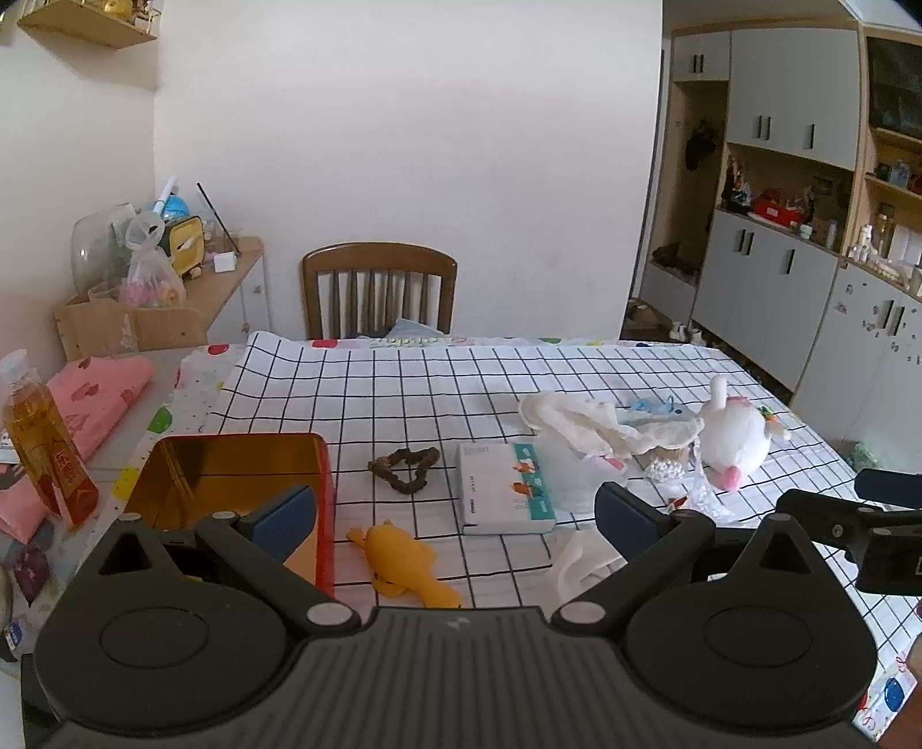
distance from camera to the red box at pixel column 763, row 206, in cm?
196.2 centimeters.
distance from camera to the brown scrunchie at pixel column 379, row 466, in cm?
42.8 centimeters.
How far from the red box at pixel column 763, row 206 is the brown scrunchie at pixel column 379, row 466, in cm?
The distance is about 272.9 centimeters.
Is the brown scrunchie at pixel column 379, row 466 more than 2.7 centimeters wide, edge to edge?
yes
